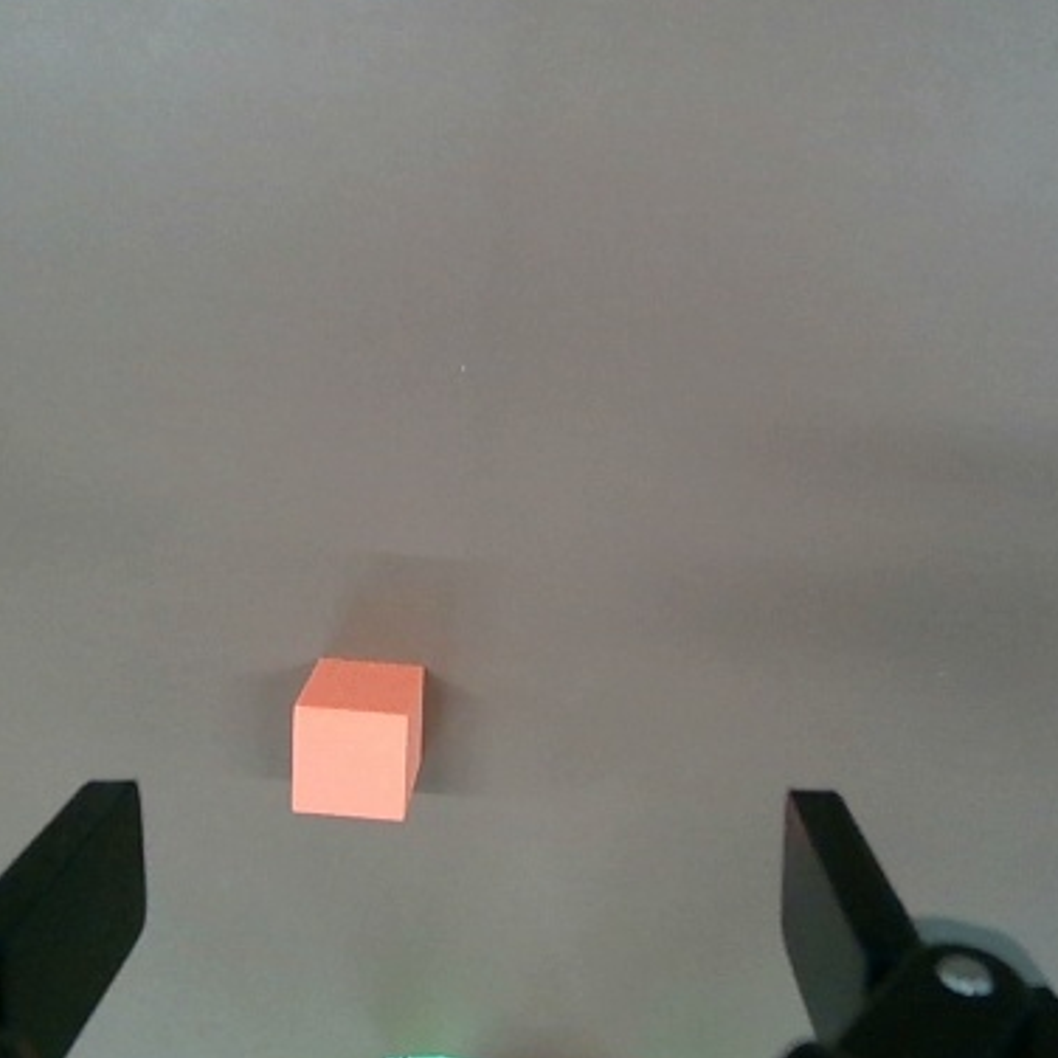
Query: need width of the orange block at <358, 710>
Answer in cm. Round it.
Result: roughly 7 cm
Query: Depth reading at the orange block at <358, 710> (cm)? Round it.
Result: roughly 57 cm
